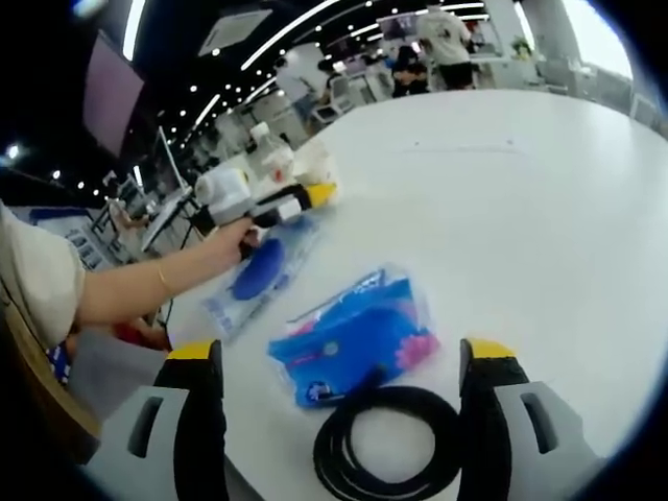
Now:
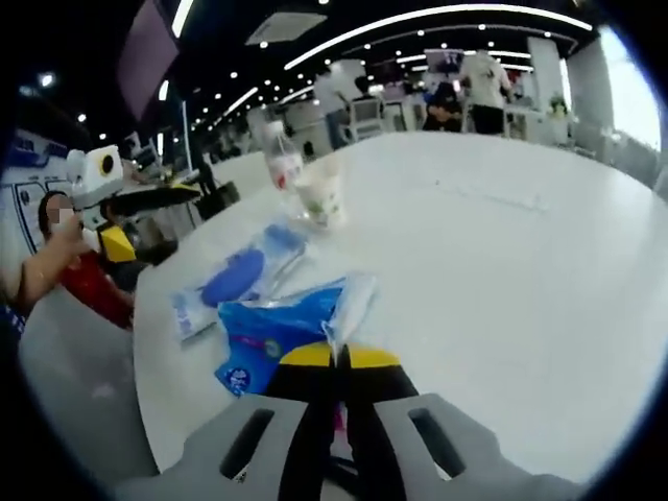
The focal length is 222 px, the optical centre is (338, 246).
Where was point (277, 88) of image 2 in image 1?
[238, 89]
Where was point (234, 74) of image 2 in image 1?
[194, 87]
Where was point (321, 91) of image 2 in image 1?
[284, 81]
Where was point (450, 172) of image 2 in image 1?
[427, 132]
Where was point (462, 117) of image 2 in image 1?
[428, 75]
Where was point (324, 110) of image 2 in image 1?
[290, 98]
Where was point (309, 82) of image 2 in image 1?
[269, 76]
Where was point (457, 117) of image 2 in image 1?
[423, 77]
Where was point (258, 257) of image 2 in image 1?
[276, 245]
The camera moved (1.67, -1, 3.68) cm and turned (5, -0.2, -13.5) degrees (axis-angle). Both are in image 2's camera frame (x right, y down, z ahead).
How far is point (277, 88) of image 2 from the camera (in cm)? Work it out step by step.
Match in image 1: (238, 89)
Lens distortion: too large to triangulate
Depth by eye ≈ 385.4 cm
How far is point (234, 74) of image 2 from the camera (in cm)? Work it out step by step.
Match in image 1: (194, 87)
Lens distortion: too large to triangulate
Depth by eye ≈ 306.4 cm
